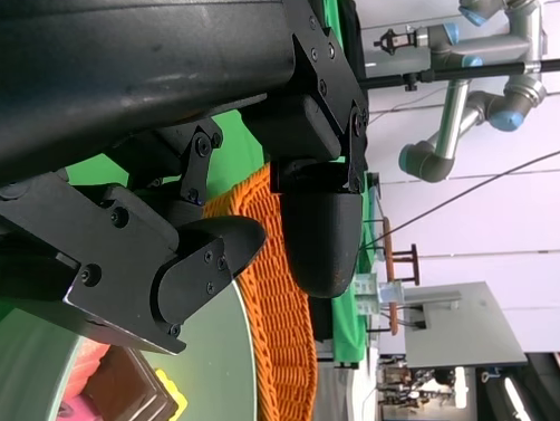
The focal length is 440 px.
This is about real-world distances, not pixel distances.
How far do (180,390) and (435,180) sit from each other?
1.445 m

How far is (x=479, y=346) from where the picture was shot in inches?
53.64

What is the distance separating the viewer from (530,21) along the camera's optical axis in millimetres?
1521

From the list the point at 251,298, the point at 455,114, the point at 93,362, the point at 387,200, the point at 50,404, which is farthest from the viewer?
the point at 387,200

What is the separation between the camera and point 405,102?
77.22 inches

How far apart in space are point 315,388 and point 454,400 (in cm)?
575.3

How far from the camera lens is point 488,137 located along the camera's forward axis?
1945 mm

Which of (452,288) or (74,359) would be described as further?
(452,288)

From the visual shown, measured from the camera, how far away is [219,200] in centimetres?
37.5

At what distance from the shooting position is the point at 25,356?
161mm

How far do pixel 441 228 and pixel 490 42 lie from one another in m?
0.888

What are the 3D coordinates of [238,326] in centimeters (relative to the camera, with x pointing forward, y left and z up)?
(31.1, 2.9, -8.1)

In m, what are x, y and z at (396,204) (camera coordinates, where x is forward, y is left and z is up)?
(2.184, -0.590, 0.029)

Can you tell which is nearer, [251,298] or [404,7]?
[251,298]

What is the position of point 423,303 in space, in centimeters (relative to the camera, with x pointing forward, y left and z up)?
(164.3, -54.6, -35.2)

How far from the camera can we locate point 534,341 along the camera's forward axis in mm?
2285

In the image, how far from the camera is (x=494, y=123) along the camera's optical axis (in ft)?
5.450

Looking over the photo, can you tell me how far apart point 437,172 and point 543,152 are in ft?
2.384

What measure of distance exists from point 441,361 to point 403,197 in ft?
3.221

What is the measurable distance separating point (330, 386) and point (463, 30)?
4.779 ft

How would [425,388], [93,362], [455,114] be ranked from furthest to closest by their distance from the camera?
[425,388] → [455,114] → [93,362]

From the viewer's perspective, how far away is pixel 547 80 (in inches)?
70.31

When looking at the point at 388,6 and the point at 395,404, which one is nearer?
the point at 388,6
